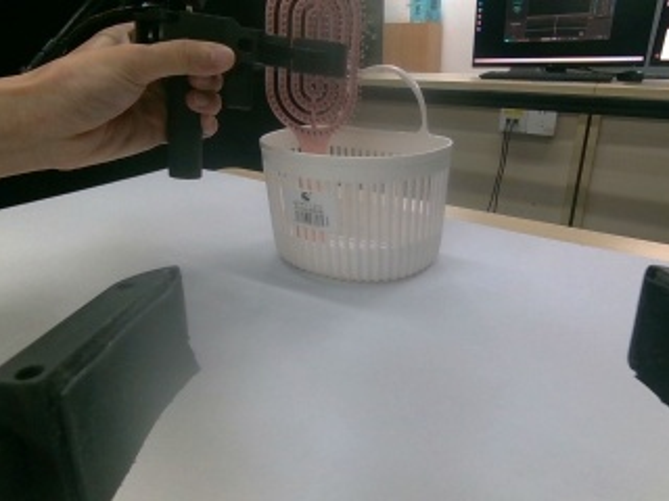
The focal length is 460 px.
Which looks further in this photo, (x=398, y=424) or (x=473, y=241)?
(x=473, y=241)

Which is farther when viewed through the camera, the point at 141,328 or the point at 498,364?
the point at 498,364

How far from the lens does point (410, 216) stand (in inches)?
13.21

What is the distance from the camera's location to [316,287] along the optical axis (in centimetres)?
35.4

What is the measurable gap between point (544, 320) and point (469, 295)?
0.056 m

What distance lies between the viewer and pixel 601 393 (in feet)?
0.756

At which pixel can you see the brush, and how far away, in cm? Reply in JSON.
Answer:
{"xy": [312, 30], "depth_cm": 33.7}

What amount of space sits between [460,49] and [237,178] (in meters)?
3.984

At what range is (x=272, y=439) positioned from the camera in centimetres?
21.8

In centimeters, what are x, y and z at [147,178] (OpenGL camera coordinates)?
(-26.6, 10.3, -67.0)

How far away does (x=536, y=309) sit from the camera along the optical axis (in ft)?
1.008

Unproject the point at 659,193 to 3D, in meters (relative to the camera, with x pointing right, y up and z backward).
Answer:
(0.962, 0.170, -1.269)

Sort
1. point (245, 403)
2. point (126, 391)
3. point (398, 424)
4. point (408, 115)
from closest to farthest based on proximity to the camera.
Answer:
1. point (126, 391)
2. point (398, 424)
3. point (245, 403)
4. point (408, 115)

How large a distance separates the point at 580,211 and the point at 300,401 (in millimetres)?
1434

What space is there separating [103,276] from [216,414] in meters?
0.208

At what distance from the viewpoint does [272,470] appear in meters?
0.202

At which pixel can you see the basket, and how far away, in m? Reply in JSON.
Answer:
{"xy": [360, 213], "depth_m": 0.325}

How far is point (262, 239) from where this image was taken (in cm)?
44.7

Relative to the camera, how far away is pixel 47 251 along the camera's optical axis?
1.443 ft
